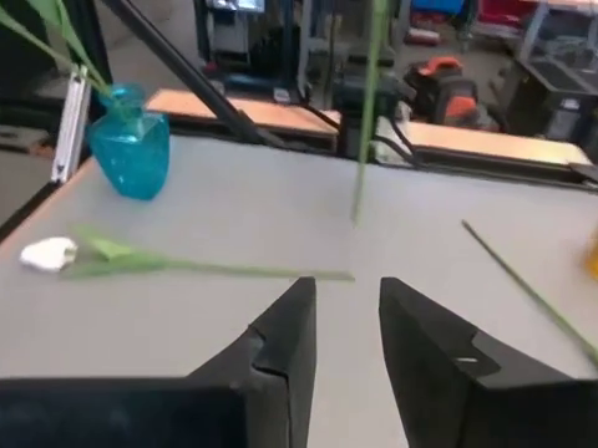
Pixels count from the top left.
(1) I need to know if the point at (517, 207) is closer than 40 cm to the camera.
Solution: No
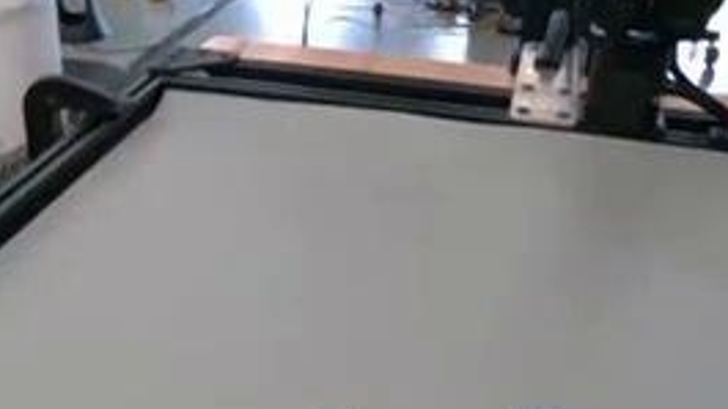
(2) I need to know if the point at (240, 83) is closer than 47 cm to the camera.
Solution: No
